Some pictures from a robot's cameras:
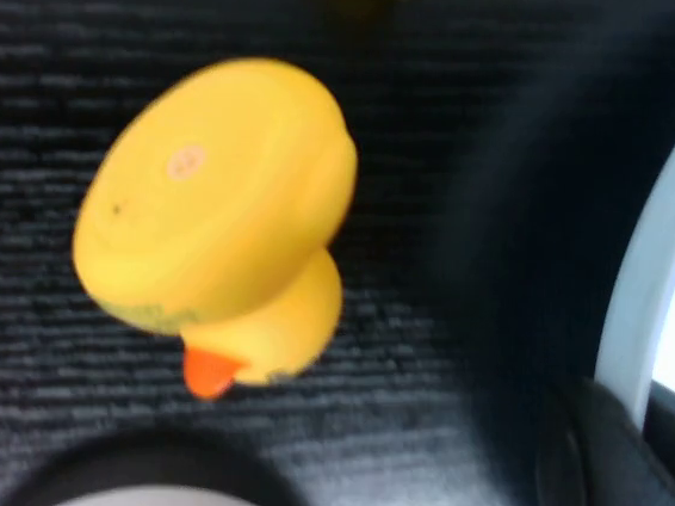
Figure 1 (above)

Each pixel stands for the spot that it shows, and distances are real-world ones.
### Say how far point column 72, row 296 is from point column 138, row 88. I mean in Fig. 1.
Somewhere around 4.7 centimetres.

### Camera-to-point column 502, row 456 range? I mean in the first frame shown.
17.5 centimetres, roughly.

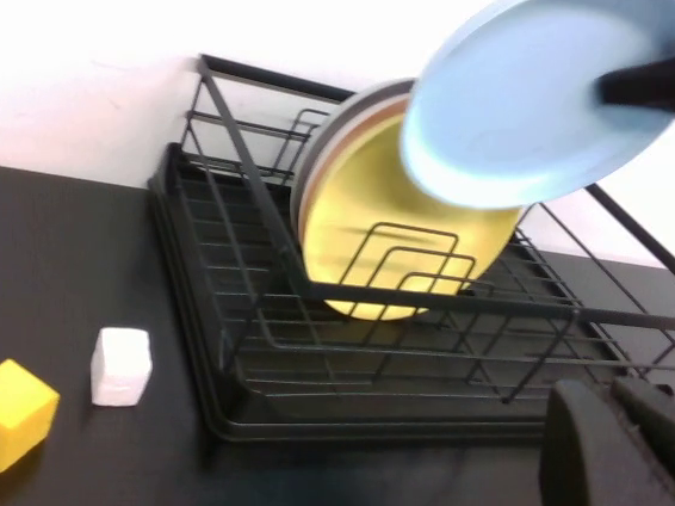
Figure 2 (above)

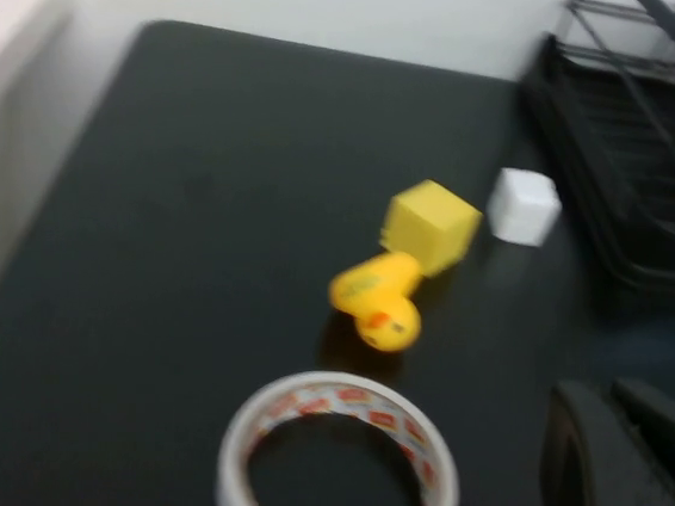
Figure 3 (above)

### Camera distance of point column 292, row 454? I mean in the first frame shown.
About 16.6 centimetres from the camera.

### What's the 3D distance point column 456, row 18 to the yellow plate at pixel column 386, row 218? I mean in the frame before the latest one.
Straight line: 25.2 centimetres.

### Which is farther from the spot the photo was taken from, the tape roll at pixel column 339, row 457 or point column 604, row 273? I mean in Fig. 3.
Point column 604, row 273 is the farther one.

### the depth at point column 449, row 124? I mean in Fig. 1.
Looks like 16.5 centimetres.

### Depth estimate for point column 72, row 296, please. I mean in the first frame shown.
I'd say 15.4 centimetres.

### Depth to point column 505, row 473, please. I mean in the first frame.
The depth is 17.5 centimetres.

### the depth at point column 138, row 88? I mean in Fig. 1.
15.3 centimetres from the camera.

